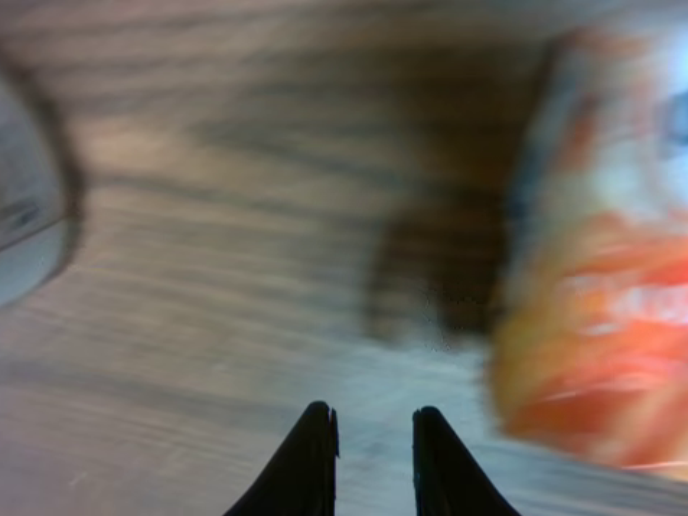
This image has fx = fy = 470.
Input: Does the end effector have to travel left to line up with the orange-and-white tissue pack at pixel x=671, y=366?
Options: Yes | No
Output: No
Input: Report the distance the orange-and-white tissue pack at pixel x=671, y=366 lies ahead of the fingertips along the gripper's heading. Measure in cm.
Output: 1.0 cm.
